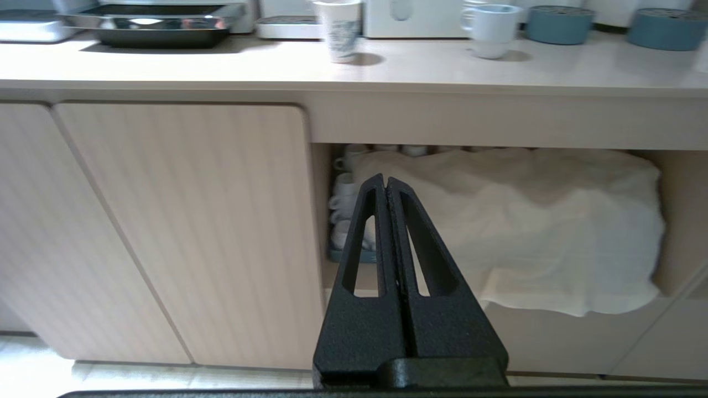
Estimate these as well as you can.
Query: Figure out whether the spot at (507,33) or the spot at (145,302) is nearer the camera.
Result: spot at (507,33)
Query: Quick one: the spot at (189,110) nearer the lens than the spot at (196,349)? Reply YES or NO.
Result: YES
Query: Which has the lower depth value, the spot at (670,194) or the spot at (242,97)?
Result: spot at (242,97)
